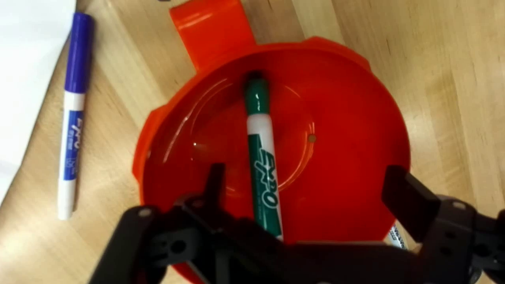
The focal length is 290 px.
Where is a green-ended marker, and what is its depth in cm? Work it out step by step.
Location: (260, 133)
Opposite edges: (249, 158), (274, 155)
Size in the image = sqrt((274 - 249)^2 + (158 - 155)^2) = 25 px
True size ≈ 1.6 cm
Distance = focal length * true size / size in the image = 290 * 1.6 / 25 = 18.6 cm
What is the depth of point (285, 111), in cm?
21.2
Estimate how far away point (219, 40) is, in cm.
13.0
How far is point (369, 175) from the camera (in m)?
0.184
